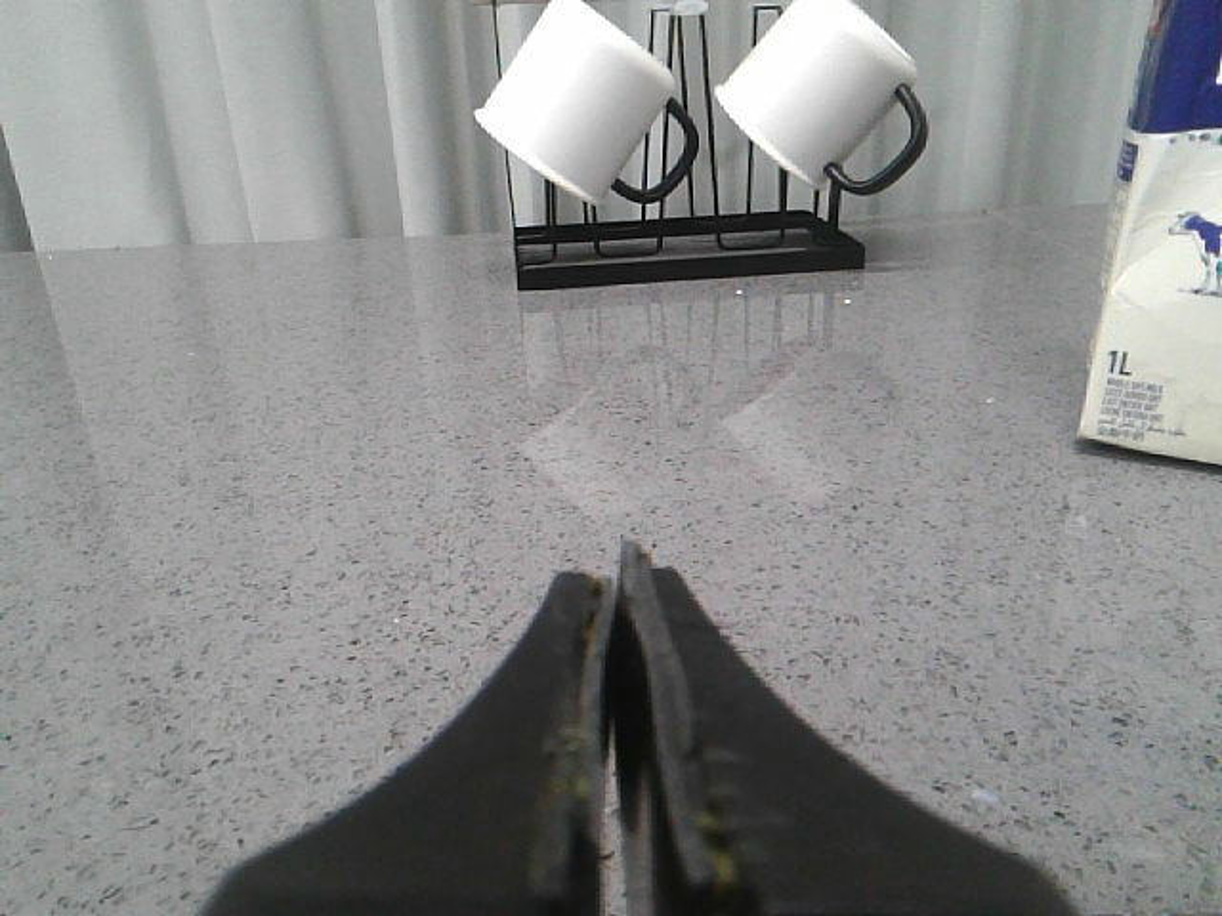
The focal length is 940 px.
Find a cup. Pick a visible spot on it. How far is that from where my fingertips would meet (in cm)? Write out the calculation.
Where the fingertips would meet: at (608, 687), depth: about 11.6 cm
Cup: at (579, 96), depth: about 51.4 cm
Ahead = object depth - fingertip depth = 51.4 - 11.6 = 39.8 cm
Right of the fingertips: about -1.7 cm
Down from the fingertips: about -20.9 cm
Distance = sqrt(ahead^2 + right^2 + down^2) = sqrt(39.8^2 + (-1.7)^2 + (-20.9)^2) = 45.0 cm
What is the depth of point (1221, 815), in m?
0.198
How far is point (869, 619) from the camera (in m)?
0.264
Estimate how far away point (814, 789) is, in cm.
6.6
